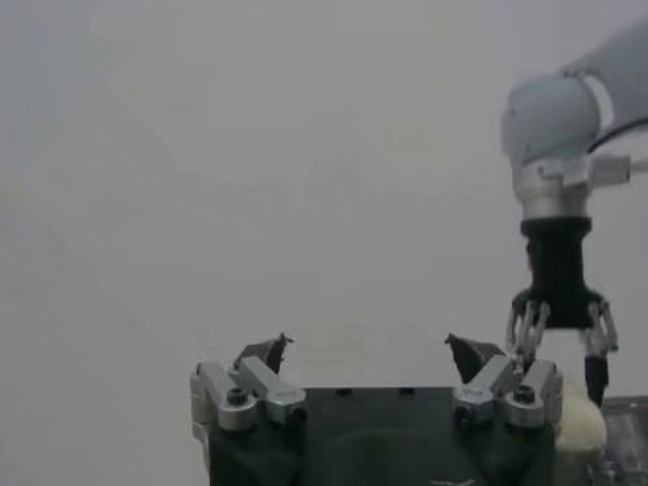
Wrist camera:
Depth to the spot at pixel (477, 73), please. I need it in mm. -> About 743 mm.
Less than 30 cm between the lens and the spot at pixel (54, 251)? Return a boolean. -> False
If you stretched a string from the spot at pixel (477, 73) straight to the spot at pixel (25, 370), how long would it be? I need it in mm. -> About 861 mm.
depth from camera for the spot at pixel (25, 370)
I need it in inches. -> About 25.9 in.
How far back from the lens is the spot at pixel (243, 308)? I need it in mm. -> About 688 mm.
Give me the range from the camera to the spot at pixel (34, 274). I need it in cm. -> About 66.9 cm.
